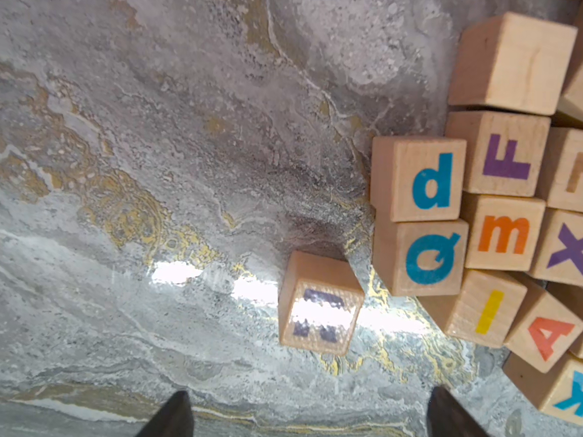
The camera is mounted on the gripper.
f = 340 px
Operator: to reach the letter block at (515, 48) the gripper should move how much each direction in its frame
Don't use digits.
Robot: Right seven centimetres, then up eight centimetres, then forward seven centimetres
